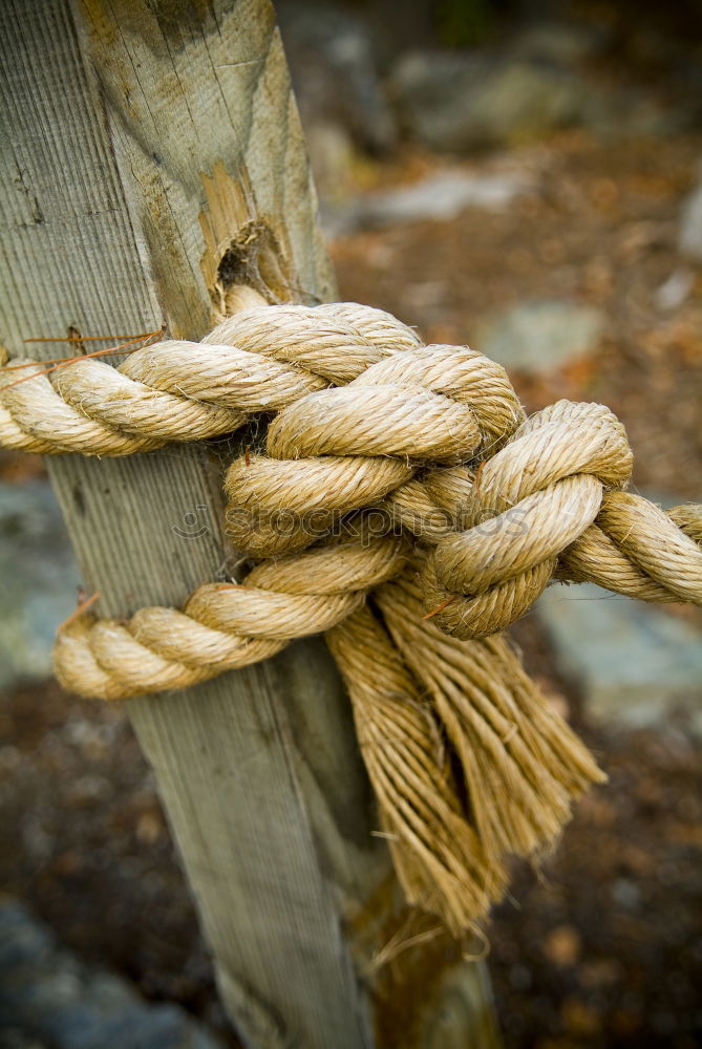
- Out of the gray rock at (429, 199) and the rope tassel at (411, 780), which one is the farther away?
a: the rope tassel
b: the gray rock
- b
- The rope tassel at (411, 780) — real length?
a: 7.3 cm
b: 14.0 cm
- b
